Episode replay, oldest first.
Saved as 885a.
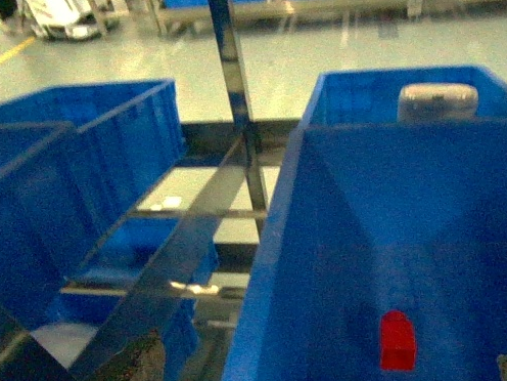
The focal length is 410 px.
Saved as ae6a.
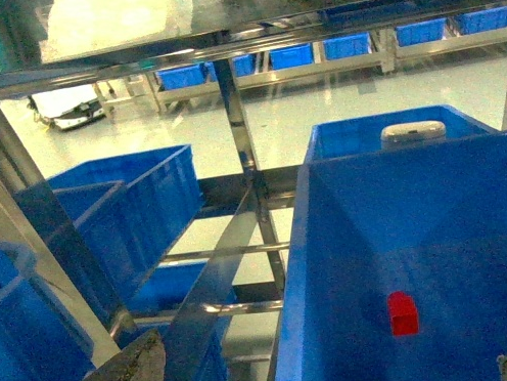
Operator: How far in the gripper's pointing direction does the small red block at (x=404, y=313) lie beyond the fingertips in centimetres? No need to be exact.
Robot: 32 centimetres.
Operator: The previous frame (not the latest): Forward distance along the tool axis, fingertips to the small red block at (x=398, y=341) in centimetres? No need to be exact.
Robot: 22 centimetres.
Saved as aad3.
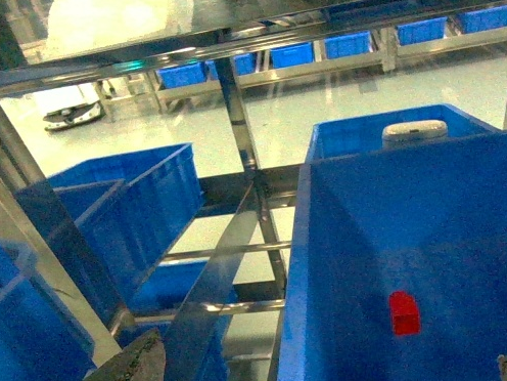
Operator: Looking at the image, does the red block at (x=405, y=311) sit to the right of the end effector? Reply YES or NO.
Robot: YES.
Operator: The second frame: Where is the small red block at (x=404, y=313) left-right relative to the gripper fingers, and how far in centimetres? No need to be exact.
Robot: Right: 12 centimetres.
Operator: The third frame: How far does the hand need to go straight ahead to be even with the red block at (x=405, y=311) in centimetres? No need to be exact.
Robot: 32 centimetres.
